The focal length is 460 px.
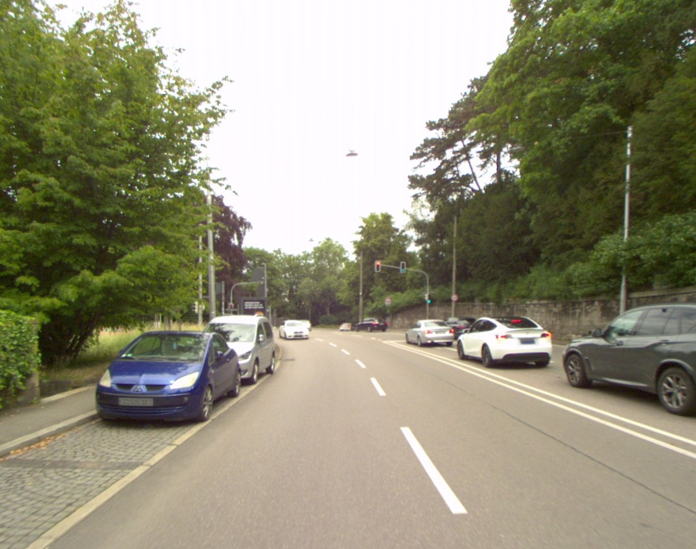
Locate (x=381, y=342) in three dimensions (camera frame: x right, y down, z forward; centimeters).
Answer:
(213, 454, 2963)

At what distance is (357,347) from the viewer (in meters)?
26.4

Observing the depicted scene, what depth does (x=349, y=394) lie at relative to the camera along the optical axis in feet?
34.5

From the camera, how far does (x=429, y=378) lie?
13.3 m

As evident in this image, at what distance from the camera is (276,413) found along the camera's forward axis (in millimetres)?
8330

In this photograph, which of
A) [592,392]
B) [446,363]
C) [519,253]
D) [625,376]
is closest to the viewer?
[625,376]

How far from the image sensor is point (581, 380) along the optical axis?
382 inches

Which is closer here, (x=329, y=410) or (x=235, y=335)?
(x=329, y=410)

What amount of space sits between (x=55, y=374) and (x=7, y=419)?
4.94 meters

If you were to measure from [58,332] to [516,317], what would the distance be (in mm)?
27320

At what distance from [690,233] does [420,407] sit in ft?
39.4

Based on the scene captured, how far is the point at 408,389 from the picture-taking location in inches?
442

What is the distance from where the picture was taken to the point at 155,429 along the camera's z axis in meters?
6.33

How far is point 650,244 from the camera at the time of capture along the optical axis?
1699cm

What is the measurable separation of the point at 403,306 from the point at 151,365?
4211cm

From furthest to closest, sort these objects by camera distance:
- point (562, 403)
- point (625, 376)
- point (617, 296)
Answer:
1. point (617, 296)
2. point (562, 403)
3. point (625, 376)

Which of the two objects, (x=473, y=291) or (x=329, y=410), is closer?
(x=329, y=410)

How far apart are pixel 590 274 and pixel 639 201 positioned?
13.8ft

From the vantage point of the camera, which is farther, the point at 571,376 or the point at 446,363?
the point at 446,363

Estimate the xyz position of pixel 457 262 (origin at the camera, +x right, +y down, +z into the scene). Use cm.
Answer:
(969, -86, 4173)

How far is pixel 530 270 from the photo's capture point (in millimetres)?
32372

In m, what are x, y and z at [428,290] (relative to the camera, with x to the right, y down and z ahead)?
(7.66, 1.73, 44.30)

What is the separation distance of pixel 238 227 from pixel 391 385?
52285mm
